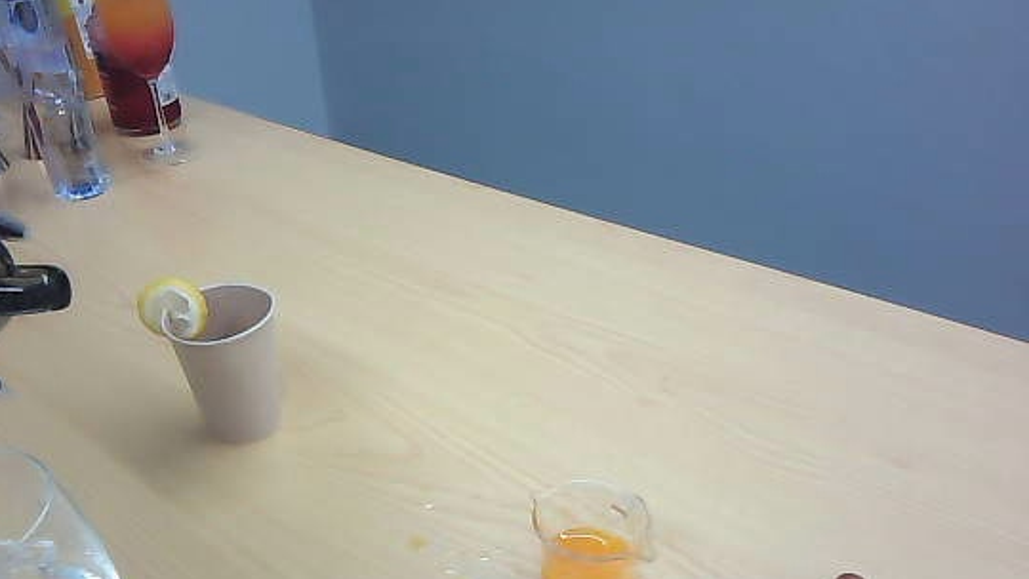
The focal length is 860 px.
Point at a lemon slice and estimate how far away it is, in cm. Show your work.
Pixel: (172, 303)
Edge pixels: (138, 306), (206, 306)
Size in the image = 206 - 138 = 68 px
True size: about 4.5 cm
Distance from the camera = focal length * true size / size in the image = 860 * 4.5 / 68 = 56.9 cm
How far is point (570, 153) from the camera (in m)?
1.517
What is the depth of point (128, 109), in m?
1.076
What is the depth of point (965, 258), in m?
1.206
